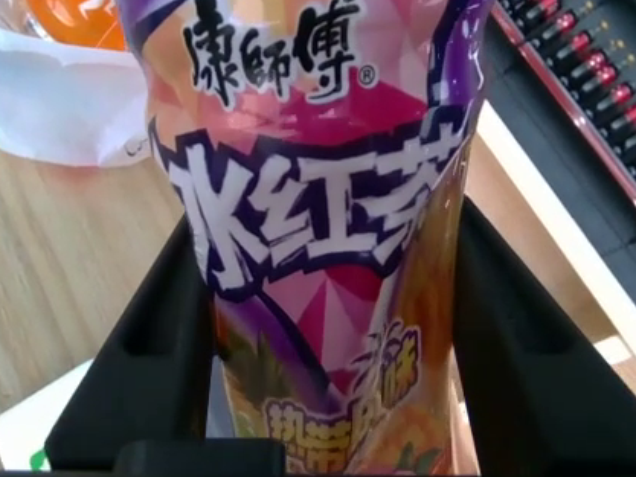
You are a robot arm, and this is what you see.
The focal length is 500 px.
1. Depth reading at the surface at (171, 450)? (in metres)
0.063
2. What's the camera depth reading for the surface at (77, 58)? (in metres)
0.240
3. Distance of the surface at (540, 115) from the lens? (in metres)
1.979
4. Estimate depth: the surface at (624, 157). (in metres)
1.769
